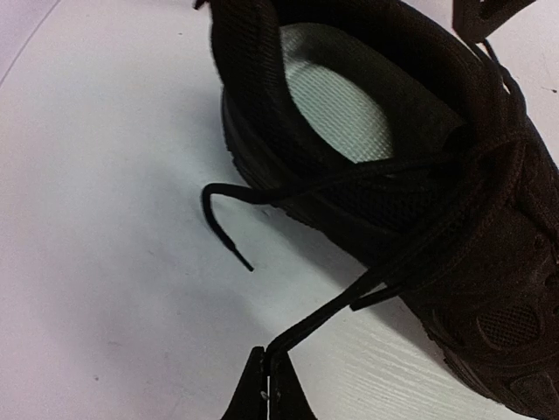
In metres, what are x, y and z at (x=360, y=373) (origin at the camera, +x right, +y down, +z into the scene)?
(0.048, 0.092, 0.140)

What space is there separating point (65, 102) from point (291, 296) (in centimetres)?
25.9

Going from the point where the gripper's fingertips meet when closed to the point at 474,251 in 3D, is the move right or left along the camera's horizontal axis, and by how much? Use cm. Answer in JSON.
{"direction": "right", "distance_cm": 5.2}

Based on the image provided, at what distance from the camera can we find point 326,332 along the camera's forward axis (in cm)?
14.8

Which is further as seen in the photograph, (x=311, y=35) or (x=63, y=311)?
(x=63, y=311)

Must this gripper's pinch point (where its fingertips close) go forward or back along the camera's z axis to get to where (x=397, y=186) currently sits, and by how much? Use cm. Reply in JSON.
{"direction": "back", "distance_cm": 2.1}

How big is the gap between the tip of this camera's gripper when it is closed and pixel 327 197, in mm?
57

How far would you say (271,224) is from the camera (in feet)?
0.540

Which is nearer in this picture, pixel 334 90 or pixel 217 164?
pixel 334 90

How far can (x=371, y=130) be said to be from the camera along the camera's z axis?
0.110 meters

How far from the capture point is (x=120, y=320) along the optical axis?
0.171 metres

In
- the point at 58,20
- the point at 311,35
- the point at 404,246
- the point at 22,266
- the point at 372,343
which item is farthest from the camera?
the point at 58,20

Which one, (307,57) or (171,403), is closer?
(307,57)

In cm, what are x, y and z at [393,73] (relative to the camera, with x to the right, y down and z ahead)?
(4.7, -5.0, 10.0)

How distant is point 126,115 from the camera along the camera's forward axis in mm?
200

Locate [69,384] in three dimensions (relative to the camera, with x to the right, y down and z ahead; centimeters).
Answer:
(-16.2, 14.4, 17.0)

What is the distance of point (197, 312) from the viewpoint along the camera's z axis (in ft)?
0.533

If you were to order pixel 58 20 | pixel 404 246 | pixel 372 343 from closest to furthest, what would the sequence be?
pixel 404 246
pixel 372 343
pixel 58 20

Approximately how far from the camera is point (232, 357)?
0.154m

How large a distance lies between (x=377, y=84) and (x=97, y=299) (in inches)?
8.34

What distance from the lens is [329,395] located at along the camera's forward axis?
140 millimetres

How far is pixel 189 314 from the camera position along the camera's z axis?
163 millimetres

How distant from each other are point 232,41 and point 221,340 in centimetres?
15.0

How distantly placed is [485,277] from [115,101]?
252mm

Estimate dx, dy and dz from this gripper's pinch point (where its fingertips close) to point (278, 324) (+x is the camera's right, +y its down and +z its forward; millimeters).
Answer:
(3, 13, 60)

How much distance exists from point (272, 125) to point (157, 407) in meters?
0.189

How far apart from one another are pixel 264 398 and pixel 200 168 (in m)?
0.142
